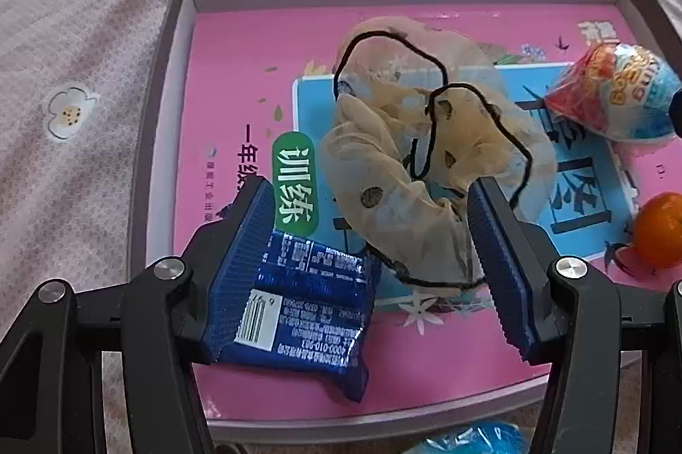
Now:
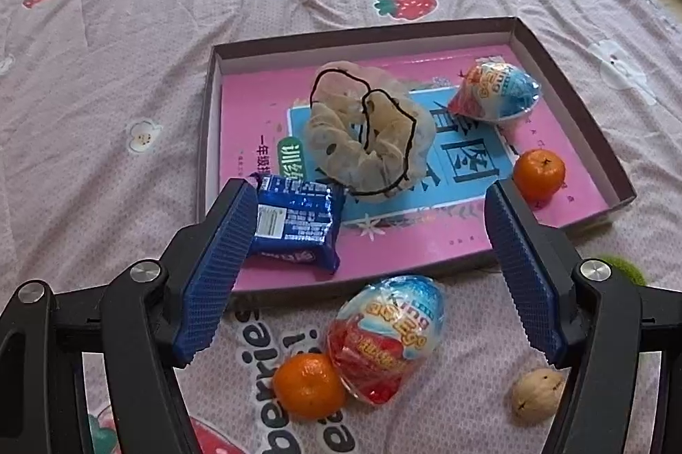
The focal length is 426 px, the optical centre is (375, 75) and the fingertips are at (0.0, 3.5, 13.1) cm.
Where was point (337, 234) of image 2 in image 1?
[366, 333]
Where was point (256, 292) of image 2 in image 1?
[238, 432]
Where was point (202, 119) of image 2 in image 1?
[152, 88]
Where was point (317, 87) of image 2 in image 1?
[351, 57]
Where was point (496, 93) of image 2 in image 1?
[636, 101]
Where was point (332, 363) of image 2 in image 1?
out of view
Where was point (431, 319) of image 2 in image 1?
out of view
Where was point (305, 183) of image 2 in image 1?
[319, 249]
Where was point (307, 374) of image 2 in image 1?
out of view
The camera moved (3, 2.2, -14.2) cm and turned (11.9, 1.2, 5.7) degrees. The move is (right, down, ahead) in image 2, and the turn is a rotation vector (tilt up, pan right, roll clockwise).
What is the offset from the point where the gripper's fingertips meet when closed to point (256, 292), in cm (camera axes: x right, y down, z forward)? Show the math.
In image 1: (238, 432)
Lens distortion: too large to triangulate
Estimated depth ≈ 21.1 cm
Right of the camera ≈ -6.7 cm
Down from the camera ≈ 12.3 cm
Offset = (right, down, depth) - fingertips = (-6.7, 12.3, 21.1) - (0.0, 3.5, 13.1) = (-6.7, 8.8, 8.0) cm
Between the fingers? no
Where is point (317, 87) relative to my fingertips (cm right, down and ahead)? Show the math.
In image 1: (351, 57)
Lens distortion: small
Without the rotation = (351, 57) rotated by (-11.9, -1.2, -5.7) degrees = (344, 149)
Disparity in y = 149 - 87 = 62 px
Pixels from centre = 149 - 75 = 74 px
Depth = (focal length × move down - pixels from centre × move ahead) / disparity = (426 × 2.2 - 74 × (-14.2)) / 62 = (937.2 - (-1050.8)) / 62 = 1988 / 62 = 32.1 cm
Right of the camera = (x - centre x) × depth / focal length = (317 - 375) × 32.1 / 426 = -4.4 cm
Down from the camera = (y - centre y) × depth / focal length = (87 - 75) × 32.1 / 426 = 0.9 cm
Offset = (right, down, depth) - fingertips = (-4.4, 0.9, 32.1) - (0.0, 3.5, 13.1) = (-4.4, -2.6, 19.0) cm
Between the fingers? no
